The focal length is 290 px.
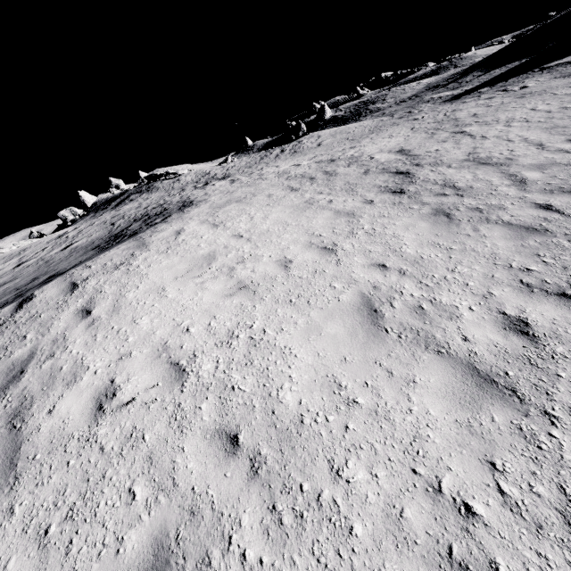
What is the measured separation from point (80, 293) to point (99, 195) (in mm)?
60326

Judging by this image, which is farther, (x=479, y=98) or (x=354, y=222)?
(x=479, y=98)

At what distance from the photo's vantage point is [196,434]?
3.45 metres

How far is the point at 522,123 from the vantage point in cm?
1191

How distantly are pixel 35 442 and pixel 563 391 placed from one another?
21.1ft

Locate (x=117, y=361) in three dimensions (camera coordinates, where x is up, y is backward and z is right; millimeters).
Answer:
(-1219, -4562, -2688)

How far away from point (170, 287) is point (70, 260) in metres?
8.68

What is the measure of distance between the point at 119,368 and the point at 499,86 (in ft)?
101

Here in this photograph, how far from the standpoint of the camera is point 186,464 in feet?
10.5

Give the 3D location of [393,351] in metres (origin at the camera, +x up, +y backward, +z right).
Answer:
(-0.93, -3.98, 1.51)

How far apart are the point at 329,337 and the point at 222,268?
3.40 metres

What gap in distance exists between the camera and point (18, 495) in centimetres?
323

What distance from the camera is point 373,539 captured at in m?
2.46

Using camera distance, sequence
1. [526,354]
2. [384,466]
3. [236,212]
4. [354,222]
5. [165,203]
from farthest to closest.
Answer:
[165,203] > [236,212] > [354,222] > [526,354] > [384,466]

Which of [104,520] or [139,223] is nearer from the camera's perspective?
[104,520]

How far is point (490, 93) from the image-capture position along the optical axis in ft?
67.1

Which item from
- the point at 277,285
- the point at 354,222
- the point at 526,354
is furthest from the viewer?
the point at 354,222

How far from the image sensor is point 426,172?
10039mm

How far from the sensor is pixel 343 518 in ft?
8.52

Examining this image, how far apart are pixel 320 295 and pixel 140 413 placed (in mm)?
3325

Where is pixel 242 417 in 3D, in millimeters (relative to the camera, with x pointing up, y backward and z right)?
(-1621, -3518, -533)

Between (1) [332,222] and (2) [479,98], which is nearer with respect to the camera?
(1) [332,222]

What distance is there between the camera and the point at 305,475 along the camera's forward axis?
9.55 ft
